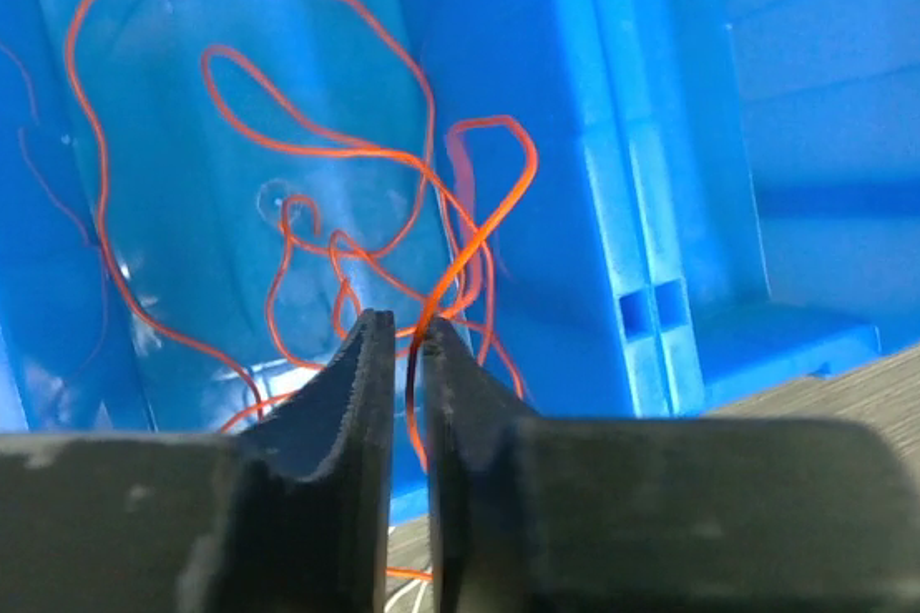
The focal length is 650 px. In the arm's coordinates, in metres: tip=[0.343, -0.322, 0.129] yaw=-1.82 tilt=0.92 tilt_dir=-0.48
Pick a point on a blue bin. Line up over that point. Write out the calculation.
Blue bin: pixel (713, 35)
Spot straight below the gripper: (332, 301)
Offset right in the picture ≈ 0.171 m
Offset up in the picture ≈ 0.116 m
Picture right, in the arm's axes = (cos(yaw), sin(yaw)) = (cos(-1.82), sin(-1.82)) = (-0.247, -0.969)
Picture up, in the arm's axes = (-sin(yaw), cos(yaw)) = (0.969, -0.247)
Move = offset right × picture right + offset up × picture up = 0.171 × (-0.247, -0.969) + 0.116 × (0.969, -0.247) = (0.070, -0.194) m
Target = tip + move = (0.343, -0.322) + (0.070, -0.194) = (0.413, -0.516) m
Distance to move = √(0.070² + (-0.194)²) = 0.206 m
Lined up already (within 0.02 m)? 0.206 ≥ 0.02, so no
